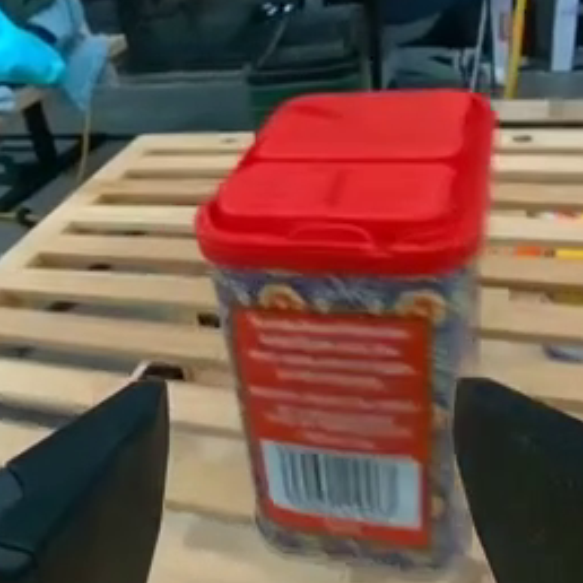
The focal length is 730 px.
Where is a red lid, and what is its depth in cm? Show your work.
Position in the image: (396, 125)
Edge pixels: (265, 126), (493, 126)
Apparent span = 493 - 265 = 228 px
Physical span: about 4.7 cm
Depth = focal length * physical span / apparent span = 730 * 4.7 / 228 = 15.0 cm
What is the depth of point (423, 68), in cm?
276.7
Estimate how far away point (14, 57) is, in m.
1.211
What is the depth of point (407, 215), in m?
0.119
